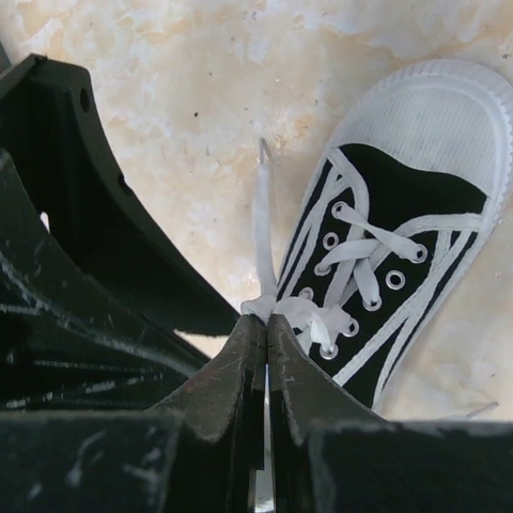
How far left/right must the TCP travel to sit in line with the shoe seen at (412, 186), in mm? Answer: 64mm to the right.
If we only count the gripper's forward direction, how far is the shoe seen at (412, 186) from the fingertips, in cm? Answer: 7.9cm.
